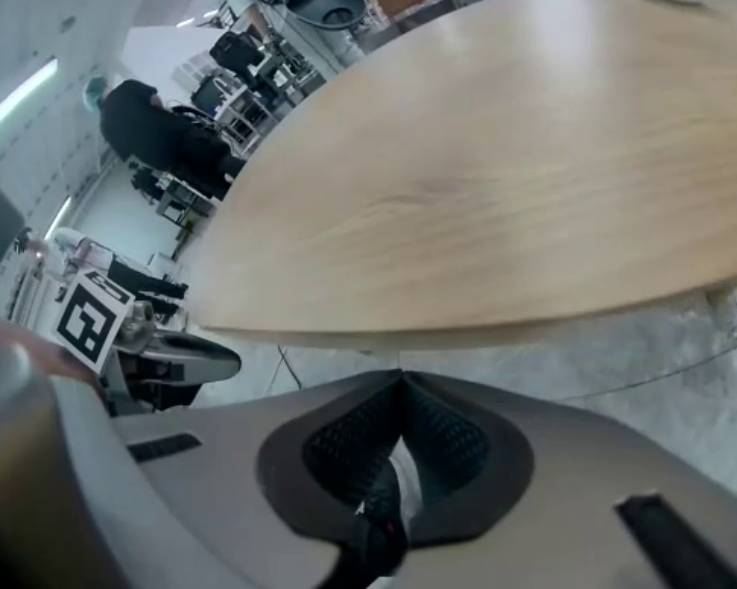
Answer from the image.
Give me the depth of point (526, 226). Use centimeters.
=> ~5.8 centimeters
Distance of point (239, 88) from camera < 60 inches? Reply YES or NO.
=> NO
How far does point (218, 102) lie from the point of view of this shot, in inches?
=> ~82.5 inches
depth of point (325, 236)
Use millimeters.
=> ~120 millimeters
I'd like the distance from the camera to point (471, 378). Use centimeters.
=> ~47.4 centimeters
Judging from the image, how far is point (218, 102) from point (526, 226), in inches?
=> ~149.8 inches
